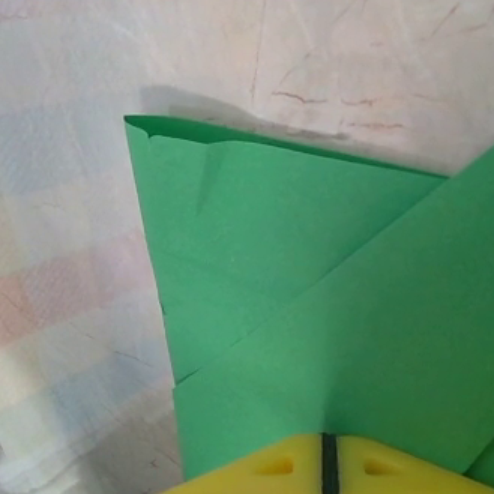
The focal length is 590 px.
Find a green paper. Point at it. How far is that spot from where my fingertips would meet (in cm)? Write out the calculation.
Where the fingertips would meet: at (332, 466), depth ≈ 9.3 cm
Green paper: at (422, 343), depth ≈ 7.2 cm
Ahead = object depth - fingertip depth = 7.2 - 9.3 = -2.1 cm
Right of the fingertips ≈ 1.1 cm
Down from the fingertips ≈ -2.3 cm
Straight-line distance = √(ahead² + right² + down²) = √((-2.1)² + 1.1² + (-2.3)²) = 3.3 cm
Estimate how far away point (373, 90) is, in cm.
6.7
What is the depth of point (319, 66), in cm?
7.1
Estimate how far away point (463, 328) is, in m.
0.067
